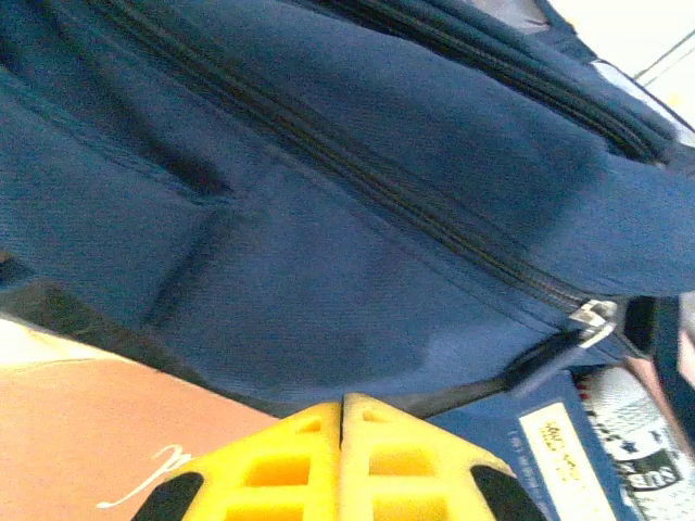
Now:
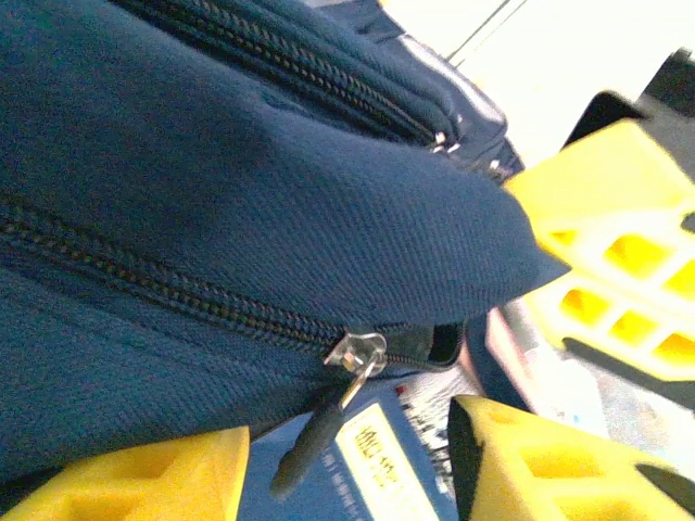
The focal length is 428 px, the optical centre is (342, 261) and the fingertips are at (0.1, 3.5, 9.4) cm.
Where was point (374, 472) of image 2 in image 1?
[557, 465]
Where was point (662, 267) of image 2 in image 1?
out of view
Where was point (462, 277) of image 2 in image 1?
out of view
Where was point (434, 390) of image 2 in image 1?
[622, 403]
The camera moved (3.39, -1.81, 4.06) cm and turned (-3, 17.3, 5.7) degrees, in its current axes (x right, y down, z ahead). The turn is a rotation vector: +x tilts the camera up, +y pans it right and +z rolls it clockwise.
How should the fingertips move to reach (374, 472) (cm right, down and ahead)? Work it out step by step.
Same point in image 1: (557, 465)
Lens distortion: small
Corrected for the turn = (557, 465) rotated by (3, -17.3, -5.7) degrees = (425, 406)
Shift in y = 406 − 472 = -66 px
Pixels from centre = 406 − 261 = 145 px
Depth = (focal length × move down − pixels from centre × move ahead) / shift = (428 × (-1.81) − 145 × 4.06) / (-66) = (-774.68 − 588.7) / (-66) = -1363.38 / (-66) = 20.7 cm
Right of the camera = (x − centre x) × depth / focal length = (374 − 342) × 20.7 / 428 = 1.5 cm
Down from the camera = (y − centre y) × depth / focal length = (472 − 261) × 20.7 / 428 = 10.2 cm
From the fingertips = (right, down, depth) − fingertips = (1.5, 10.2, 20.7) − (0.1, 3.5, 9.4) = (1.4, 6.7, 11.3) cm
Would the fingertips close on that exact spot? no
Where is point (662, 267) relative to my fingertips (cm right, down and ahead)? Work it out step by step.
Same point in image 1: out of view, so can't triangulate
Estimated depth ≈ 8.9 cm
Right of the camera = (x − centre x) × depth / focal length = (662 − 342) × 8.9 / 428 = 6.7 cm
Down from the camera = (y − centre y) × depth / focal length = (267 − 261) × 8.9 / 428 = 0.1 cm
From the fingertips = (right, down, depth) − fingertips = (6.7, 0.1, 8.9) − (0.1, 3.5, 9.4) = (6.6, -3.4, -0.5) cm
Would the fingertips close on that exact spot? no
